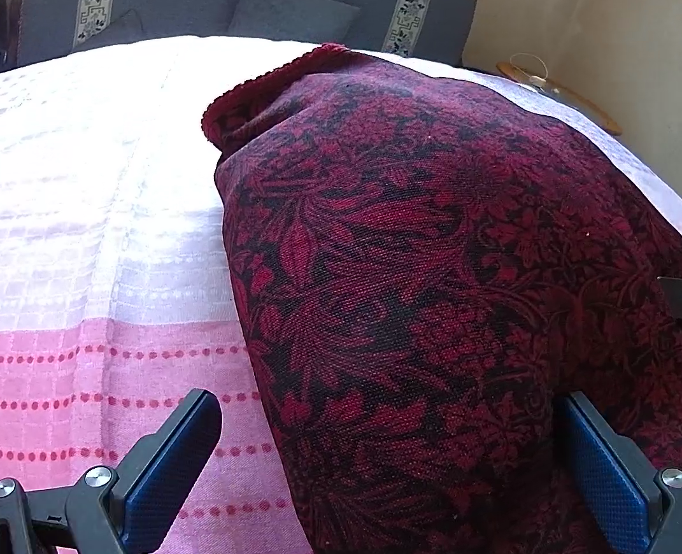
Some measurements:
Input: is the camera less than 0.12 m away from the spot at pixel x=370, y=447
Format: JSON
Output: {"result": true}
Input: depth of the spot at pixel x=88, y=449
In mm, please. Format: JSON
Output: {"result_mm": 105}
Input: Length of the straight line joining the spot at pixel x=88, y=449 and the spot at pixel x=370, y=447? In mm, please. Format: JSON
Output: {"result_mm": 101}
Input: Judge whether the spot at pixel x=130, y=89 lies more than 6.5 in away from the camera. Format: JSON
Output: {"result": true}
